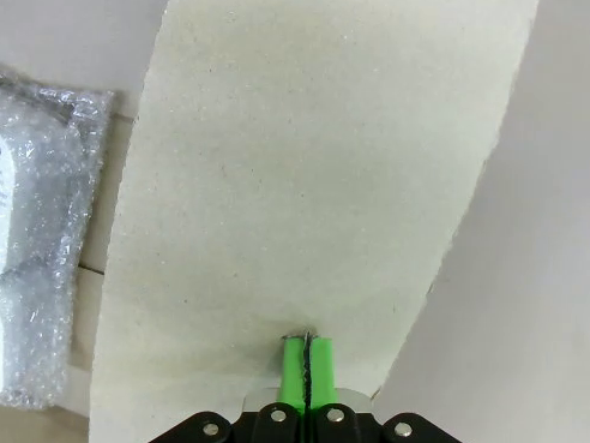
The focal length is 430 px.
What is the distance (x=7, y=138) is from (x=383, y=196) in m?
0.139

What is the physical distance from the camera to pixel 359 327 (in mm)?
133

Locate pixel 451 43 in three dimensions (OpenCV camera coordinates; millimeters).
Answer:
(43, -49, 108)

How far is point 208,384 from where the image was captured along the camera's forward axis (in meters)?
0.138

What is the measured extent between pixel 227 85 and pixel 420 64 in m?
0.052

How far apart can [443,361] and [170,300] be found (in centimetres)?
20.0

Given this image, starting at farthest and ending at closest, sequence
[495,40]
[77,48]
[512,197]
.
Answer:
1. [512,197]
2. [77,48]
3. [495,40]

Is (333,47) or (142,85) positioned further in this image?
(142,85)

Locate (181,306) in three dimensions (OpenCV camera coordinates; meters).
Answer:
(-0.035, 0.026, 0.129)

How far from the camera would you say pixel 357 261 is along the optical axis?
126 mm

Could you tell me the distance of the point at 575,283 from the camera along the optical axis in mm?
247

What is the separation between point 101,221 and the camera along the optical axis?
9.11 inches

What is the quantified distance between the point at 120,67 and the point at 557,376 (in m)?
0.351

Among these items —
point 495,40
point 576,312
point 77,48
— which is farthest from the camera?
point 576,312

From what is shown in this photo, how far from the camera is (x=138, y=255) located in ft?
0.404

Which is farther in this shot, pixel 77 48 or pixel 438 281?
pixel 438 281

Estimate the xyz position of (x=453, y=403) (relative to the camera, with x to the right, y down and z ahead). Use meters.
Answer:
(0.112, 0.125, 0.272)

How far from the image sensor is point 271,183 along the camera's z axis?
0.389 ft

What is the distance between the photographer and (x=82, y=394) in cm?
26.5

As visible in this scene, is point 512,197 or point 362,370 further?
point 512,197

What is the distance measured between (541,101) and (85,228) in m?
0.272

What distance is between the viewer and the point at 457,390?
0.269m

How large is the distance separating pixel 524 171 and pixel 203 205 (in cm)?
19.2
